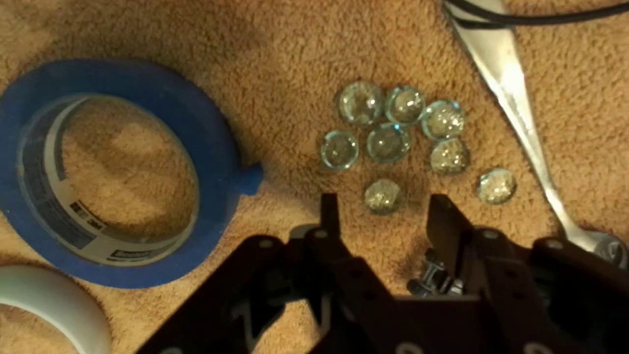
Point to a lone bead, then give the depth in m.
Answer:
(497, 186), 0.177 m

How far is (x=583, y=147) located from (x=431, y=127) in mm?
72

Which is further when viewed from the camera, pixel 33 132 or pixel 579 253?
pixel 33 132

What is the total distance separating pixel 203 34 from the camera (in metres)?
0.156

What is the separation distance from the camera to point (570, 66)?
156mm

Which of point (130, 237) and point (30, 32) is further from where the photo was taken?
point (130, 237)

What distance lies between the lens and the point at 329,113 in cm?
16.8

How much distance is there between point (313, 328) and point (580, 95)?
0.181 m

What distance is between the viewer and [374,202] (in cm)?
18.2

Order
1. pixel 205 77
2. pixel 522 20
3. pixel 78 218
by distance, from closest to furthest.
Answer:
pixel 522 20, pixel 205 77, pixel 78 218

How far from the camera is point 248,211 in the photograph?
0.616ft

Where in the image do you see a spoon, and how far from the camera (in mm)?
(511, 84), 159 mm

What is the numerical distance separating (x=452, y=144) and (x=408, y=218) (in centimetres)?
4.3

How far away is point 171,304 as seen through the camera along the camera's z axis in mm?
210

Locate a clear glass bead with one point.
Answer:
(383,195)

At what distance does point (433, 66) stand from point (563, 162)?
79 millimetres

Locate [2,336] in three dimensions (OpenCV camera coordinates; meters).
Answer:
(-0.195, 0.098, 0.224)

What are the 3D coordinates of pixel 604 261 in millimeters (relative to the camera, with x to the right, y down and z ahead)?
(88, 25, 110)

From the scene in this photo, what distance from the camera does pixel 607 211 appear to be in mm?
180

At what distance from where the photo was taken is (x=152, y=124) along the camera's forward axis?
0.173 meters
